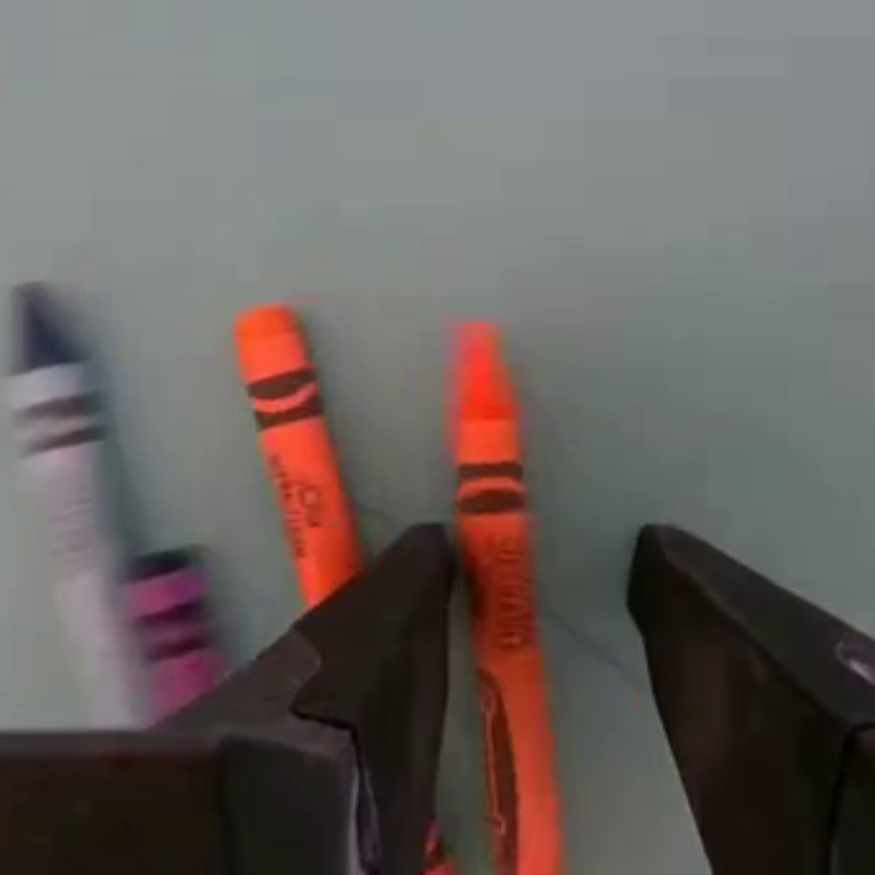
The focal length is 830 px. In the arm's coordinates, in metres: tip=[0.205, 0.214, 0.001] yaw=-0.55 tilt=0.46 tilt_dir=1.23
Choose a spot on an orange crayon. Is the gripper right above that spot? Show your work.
Orange crayon: at (500, 592)
Spot straight below the gripper: (545, 563)
Gap right in the picture ~ -0.006 m
Gap up in the picture ~ -0.004 m
Picture right, in the arm's axes = (cos(yaw), sin(yaw)) = (cos(-0.55), sin(-0.55)) = (0.853, -0.523)
Picture up, in the arm's axes = (-sin(yaw), cos(yaw)) = (0.523, 0.853)
Move = gap right * picture right + gap up * picture up = -0.006 * (0.853, -0.523) + (-0.004) * (0.523, 0.853) = (-0.007, 0.000) m
Goal = tip + move = (0.205, 0.214) + (-0.007, 0.000) = (0.198, 0.214) m
Distance to move = sqrt((-0.007)**2 + 0.000**2) = 0.007 m
Lined up (within 0.02 m)? 0.007 < 0.02, so yes
